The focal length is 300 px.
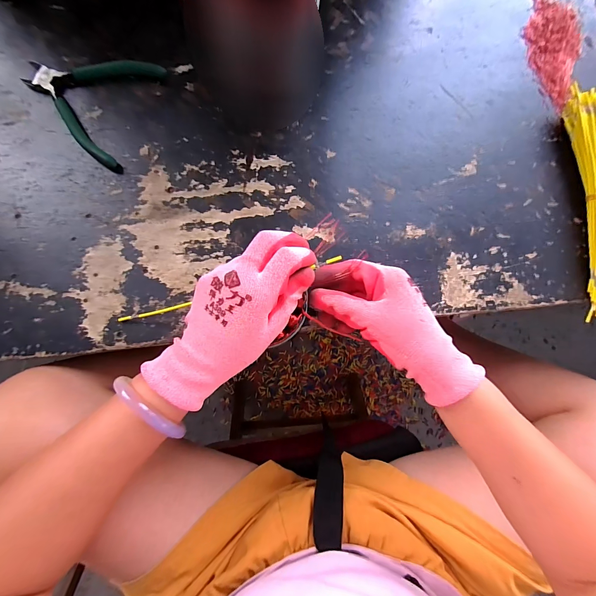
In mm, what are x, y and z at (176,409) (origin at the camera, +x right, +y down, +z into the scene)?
(-92, 85, 230)

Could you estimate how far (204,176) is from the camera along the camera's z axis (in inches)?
13.24

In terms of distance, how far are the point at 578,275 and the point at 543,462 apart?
220 millimetres

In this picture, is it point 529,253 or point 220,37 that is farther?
point 529,253

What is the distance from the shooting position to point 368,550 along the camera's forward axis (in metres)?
0.31

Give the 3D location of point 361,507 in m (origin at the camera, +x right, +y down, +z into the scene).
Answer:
(0.070, 0.234, 0.339)

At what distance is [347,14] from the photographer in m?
0.37

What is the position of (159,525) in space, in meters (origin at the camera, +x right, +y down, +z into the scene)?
(-0.142, 0.233, 0.311)

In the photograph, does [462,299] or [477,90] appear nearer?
[462,299]

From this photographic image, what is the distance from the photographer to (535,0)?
0.37 meters

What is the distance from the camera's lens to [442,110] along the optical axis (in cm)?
35.4

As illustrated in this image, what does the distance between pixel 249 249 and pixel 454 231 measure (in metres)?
0.23

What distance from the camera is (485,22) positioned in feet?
1.22

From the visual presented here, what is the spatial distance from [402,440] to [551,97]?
506mm

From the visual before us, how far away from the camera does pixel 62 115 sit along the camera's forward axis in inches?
13.13

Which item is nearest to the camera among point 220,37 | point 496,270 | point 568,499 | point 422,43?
point 568,499

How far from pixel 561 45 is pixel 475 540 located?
1.930ft

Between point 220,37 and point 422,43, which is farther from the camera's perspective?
point 422,43

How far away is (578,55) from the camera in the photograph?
0.37 metres

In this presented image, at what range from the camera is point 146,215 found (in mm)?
328

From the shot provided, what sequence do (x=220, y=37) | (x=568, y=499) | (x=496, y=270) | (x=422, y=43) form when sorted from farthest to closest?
(x=422, y=43), (x=496, y=270), (x=220, y=37), (x=568, y=499)

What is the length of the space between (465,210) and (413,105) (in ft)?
0.45

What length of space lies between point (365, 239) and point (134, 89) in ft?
1.03
